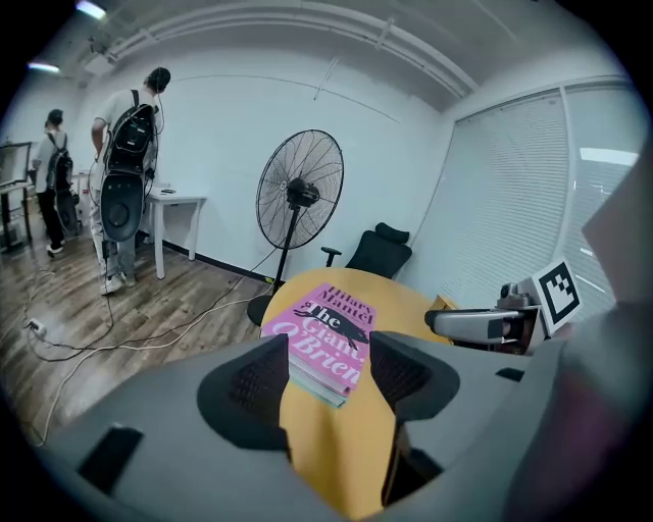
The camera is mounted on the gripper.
Question: i need the depth for the spot at (358, 279)
Answer: 711 mm

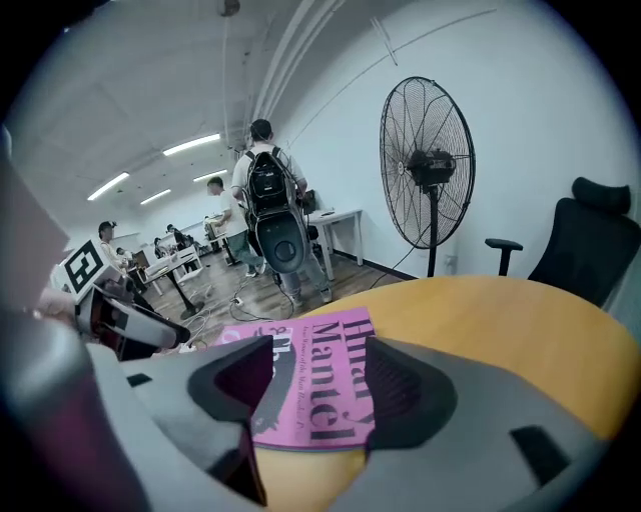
Question: i need the depth for the pink cover near (321, 385)
Answer: 123 mm

